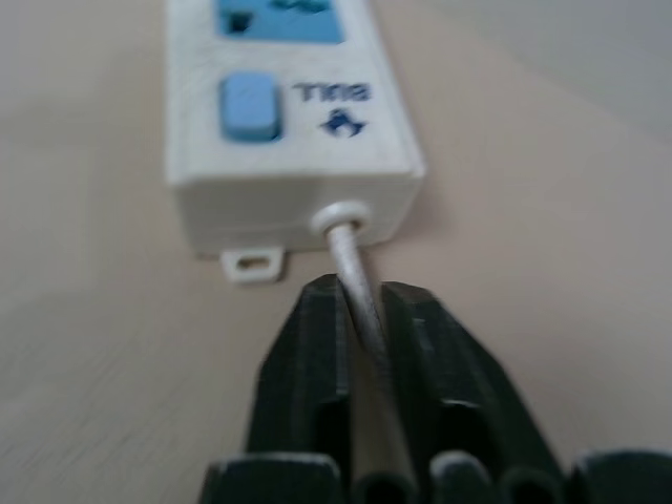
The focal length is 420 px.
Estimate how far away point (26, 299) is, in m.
0.106
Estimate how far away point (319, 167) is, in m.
0.092
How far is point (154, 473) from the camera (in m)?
0.094
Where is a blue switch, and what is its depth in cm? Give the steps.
Position in the image: (250, 105)
Edges: (219, 107), (279, 107)
Apparent size = 279 - 219 = 60 px
True size ~ 1.3 cm
Depth = focal length * true size / apparent size = 420 * 1.3 / 60 = 9.1 cm
